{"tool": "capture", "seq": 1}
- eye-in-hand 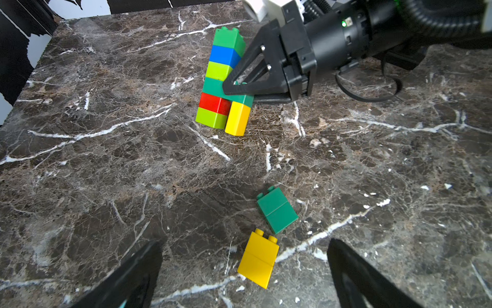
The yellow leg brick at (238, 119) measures 0.028 metres across.
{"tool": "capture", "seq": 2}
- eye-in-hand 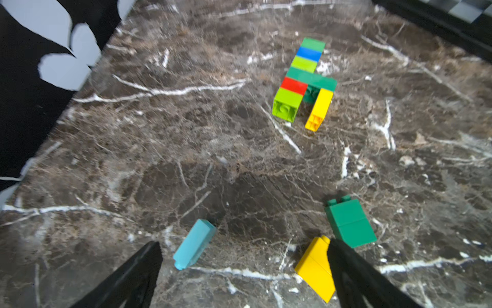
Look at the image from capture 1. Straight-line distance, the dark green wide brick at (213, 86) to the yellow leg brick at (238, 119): 0.052 metres.
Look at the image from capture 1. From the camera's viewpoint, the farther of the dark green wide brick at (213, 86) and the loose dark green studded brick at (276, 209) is the dark green wide brick.
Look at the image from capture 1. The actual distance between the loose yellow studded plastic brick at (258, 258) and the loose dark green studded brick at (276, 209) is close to 0.051 metres.
